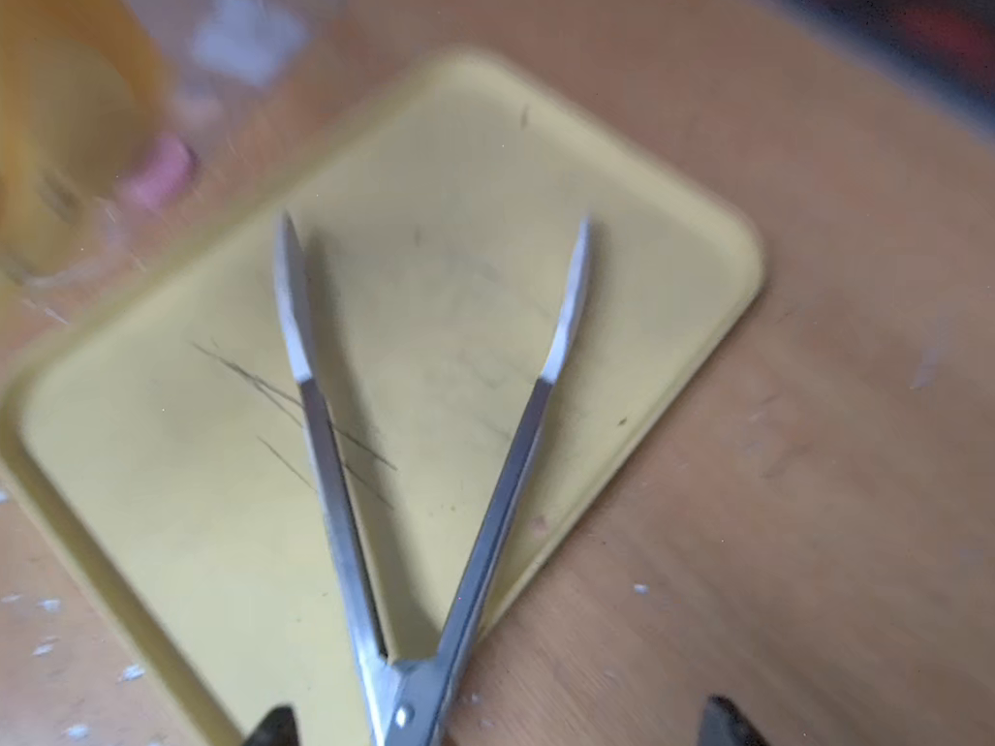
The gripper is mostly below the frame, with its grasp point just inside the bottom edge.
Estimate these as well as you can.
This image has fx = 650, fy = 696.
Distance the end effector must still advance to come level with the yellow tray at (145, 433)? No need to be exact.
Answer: 0.17m
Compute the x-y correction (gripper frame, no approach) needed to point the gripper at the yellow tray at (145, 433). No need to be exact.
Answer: Left: 0.15m, then down: 0.06m
